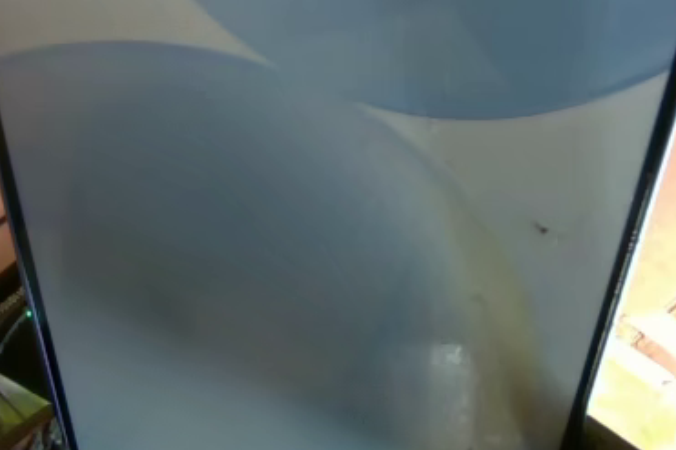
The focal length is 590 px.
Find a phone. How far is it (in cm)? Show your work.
Pixel: (330, 95)
Edges: (11, 225), (638, 225)
Span in pixels = 638 - 11 = 627 px
True span ≈ 7.5 cm
Depth = focal length × true span / span in pixels = 590 × 7.5 / 627 = 7.1 cm
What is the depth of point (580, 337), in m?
0.076
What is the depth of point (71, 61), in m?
0.063
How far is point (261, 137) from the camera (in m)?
0.066
